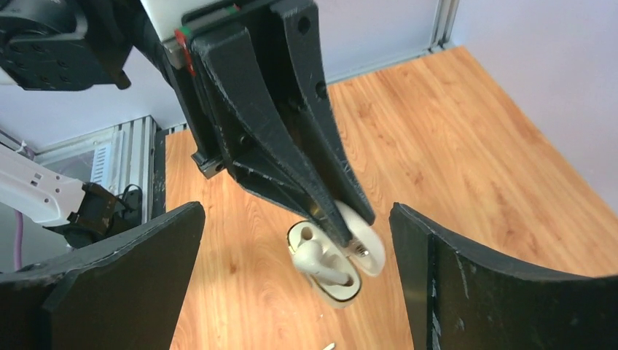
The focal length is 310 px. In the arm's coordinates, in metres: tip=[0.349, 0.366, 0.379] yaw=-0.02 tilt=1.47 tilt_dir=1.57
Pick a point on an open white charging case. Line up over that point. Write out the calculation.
Open white charging case: at (331, 281)
Going straight down, the gripper lands at: (334, 325)
Gap right in the image ≈ 0.015 m
Gap up in the image ≈ -0.025 m (measured parallel to the ground, though from here the point appears above the landing spot)
Image right, in the arm's axes = (cos(yaw), sin(yaw)) = (cos(-0.02), sin(-0.02)) = (1.000, -0.020)
Image up, in the arm's axes = (-sin(yaw), cos(yaw)) = (0.020, 1.000)
Move = gap right × image right + gap up × image up = 0.015 × (1.000, -0.020) + (-0.025) × (0.020, 1.000) = (0.014, -0.025) m
New position = tip + move = (0.349, 0.366) + (0.014, -0.025) = (0.363, 0.341) m
Distance to move = √(0.014² + (-0.025)²) = 0.029 m
Lined up before moving (within 0.02 m)? 0.029 ≥ 0.02, so no
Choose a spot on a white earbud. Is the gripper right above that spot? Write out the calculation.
White earbud: at (317, 261)
Going straight down, the gripper lands at: (334, 325)
Gap right in the image ≈ 0.008 m (measured parallel to the ground, though from here the point appears left of the landing spot)
Gap up in the image ≈ -0.015 m (measured parallel to the ground, though from here the point appears above the landing spot)
Image right, in the arm's axes = (cos(yaw), sin(yaw)) = (cos(-0.02), sin(-0.02)) = (1.000, -0.020)
Image up, in the arm's axes = (-sin(yaw), cos(yaw)) = (0.020, 1.000)
Move = gap right × image right + gap up × image up = 0.008 × (1.000, -0.020) + (-0.015) × (0.020, 1.000) = (0.008, -0.015) m
New position = tip + move = (0.349, 0.366) + (0.008, -0.015) = (0.357, 0.351) m
Distance to move = √(0.008² + (-0.015)²) = 0.017 m
Lined up (within 0.02 m)? 0.017 < 0.02, so yes
